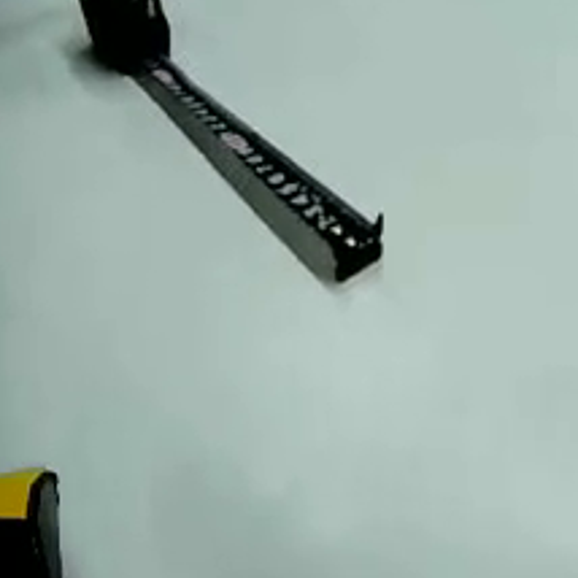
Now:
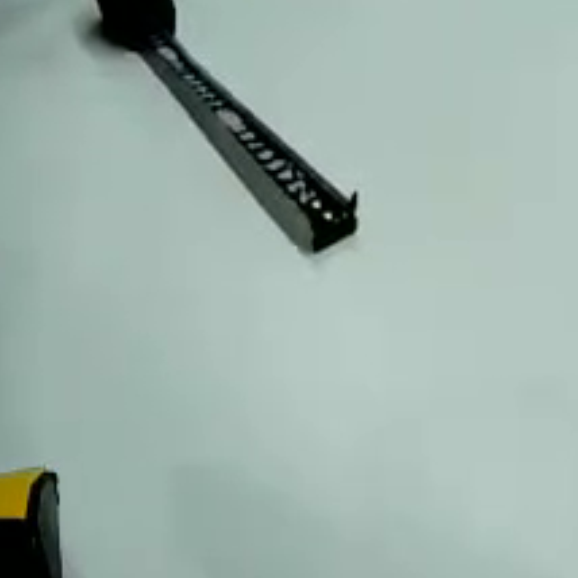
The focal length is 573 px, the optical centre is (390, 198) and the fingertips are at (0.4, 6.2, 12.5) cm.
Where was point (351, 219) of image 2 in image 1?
[376, 245]
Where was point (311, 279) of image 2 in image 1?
[330, 302]
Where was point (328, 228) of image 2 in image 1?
[351, 254]
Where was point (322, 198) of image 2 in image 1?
[343, 223]
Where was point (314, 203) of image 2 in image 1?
[335, 229]
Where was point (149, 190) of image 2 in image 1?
[150, 218]
